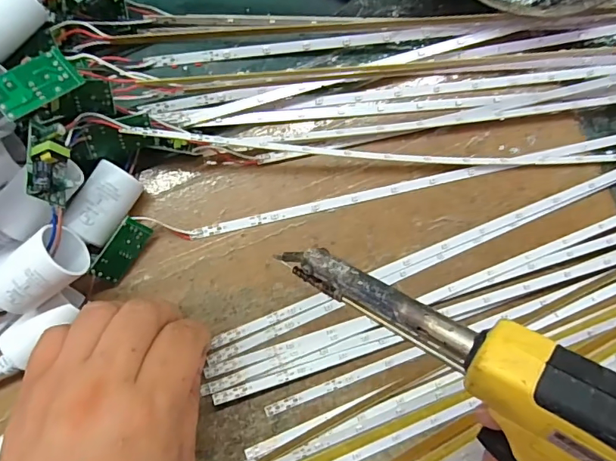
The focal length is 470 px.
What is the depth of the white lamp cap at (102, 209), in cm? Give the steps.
Edges: (126, 171), (79, 237)
Physical size ≈ 4.6 cm
Apparent size = sqrt((126 - 79)^2 + (237 - 171)^2) = 81 px
Distance from the camera = focal length * physical size / apparent size = 470 * 4.6 / 81 = 26.7 cm
